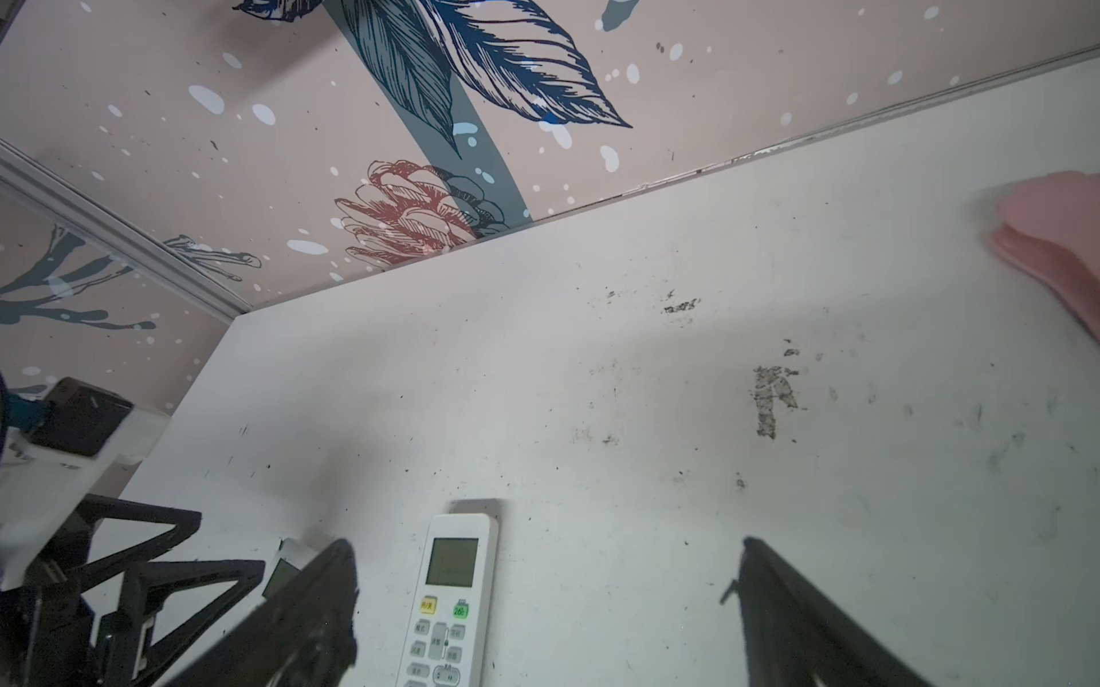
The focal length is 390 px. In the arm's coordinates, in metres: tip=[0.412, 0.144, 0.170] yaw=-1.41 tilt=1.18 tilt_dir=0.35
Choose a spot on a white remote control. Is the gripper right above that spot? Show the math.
White remote control: pixel (444, 638)
Spot straight below the gripper: (663, 617)
Error right in the picture ~ -0.131 m
Error up in the picture ~ -0.006 m
Picture right, in the arm's axes = (cos(yaw), sin(yaw)) = (cos(-1.41), sin(-1.41)) = (0.160, -0.987)
Picture up, in the arm's axes = (-sin(yaw), cos(yaw)) = (0.987, 0.160)
Move = error right * picture right + error up * picture up = -0.131 * (0.160, -0.987) + (-0.006) * (0.987, 0.160) = (-0.027, 0.128) m
Target = tip + move = (0.412, 0.144) + (-0.027, 0.128) = (0.385, 0.272) m
Distance to move = sqrt((-0.027)**2 + 0.128**2) = 0.131 m
Lined up (within 0.02 m)? 0.131 >= 0.02, so no
